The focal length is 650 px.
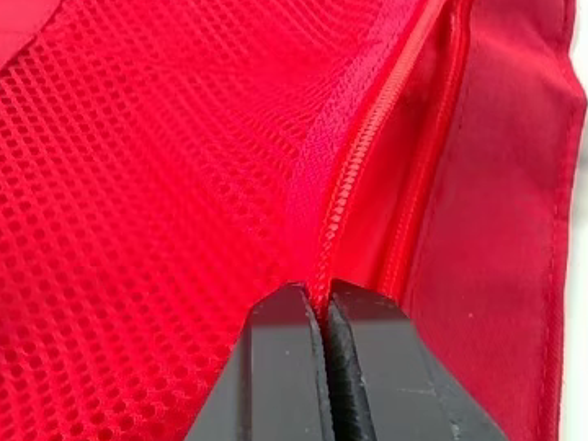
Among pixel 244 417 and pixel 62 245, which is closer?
pixel 244 417

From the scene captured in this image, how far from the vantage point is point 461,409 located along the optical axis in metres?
0.066

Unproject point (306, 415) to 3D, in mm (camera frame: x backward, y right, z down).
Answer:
(-64, 1, 20)

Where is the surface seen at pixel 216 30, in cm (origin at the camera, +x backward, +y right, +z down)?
(-17.2, -2.1, -5.1)

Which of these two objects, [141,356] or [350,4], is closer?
[141,356]

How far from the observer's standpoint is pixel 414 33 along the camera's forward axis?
0.509 ft

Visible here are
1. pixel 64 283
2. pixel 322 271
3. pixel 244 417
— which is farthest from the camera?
pixel 64 283

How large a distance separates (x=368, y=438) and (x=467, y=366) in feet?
0.216

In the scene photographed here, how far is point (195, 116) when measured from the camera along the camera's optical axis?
15.2 centimetres

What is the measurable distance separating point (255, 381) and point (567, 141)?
4.67 inches

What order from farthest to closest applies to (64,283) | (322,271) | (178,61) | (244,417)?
(178,61) → (64,283) → (322,271) → (244,417)

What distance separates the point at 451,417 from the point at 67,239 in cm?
9.6

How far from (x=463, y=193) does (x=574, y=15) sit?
7.9 centimetres

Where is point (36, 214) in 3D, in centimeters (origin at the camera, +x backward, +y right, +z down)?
(-13.6, -5.6, -0.1)

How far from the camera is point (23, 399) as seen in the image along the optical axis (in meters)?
0.114

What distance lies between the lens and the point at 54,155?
0.146 metres

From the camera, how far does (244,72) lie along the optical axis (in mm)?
161

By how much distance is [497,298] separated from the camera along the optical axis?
0.133m

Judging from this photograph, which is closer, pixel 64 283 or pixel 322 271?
pixel 322 271

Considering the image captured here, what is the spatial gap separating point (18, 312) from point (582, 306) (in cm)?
11.6

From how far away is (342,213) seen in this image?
0.110m

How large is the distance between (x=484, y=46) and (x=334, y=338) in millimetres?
107

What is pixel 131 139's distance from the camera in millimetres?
151
